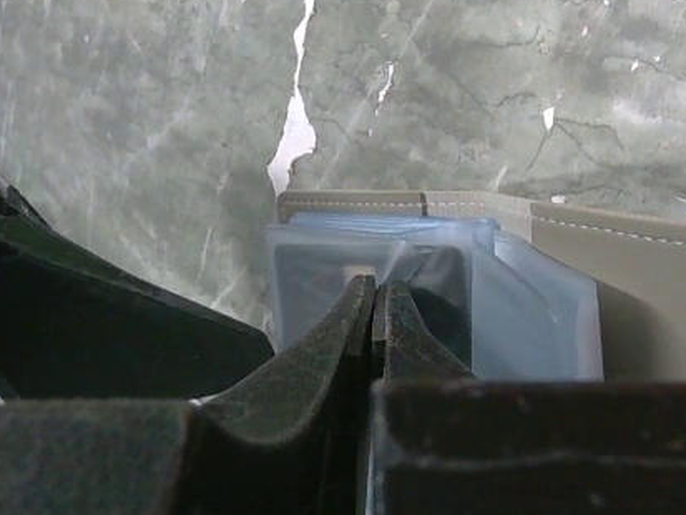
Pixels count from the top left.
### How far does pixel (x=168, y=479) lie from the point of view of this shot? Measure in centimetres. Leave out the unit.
3.4

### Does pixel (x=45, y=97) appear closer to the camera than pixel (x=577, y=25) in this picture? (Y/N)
N

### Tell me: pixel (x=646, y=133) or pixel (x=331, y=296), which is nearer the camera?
pixel (x=646, y=133)

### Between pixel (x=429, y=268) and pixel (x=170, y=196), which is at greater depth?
pixel (x=170, y=196)

